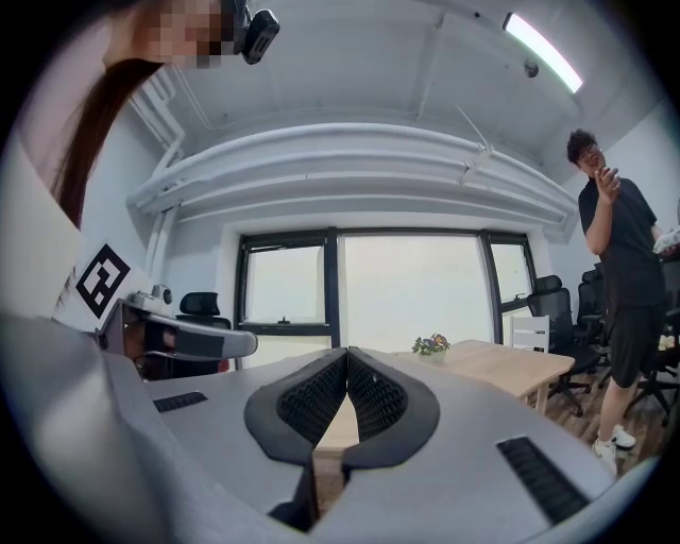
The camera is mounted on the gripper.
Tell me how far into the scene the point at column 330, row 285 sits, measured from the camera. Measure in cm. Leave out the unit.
132.8
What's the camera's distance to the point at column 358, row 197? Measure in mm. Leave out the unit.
1245
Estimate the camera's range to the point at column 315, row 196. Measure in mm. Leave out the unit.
1245
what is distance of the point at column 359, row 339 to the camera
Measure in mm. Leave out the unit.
1335
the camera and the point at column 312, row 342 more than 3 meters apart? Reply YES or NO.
NO
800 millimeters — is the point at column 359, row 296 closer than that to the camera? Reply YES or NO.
NO
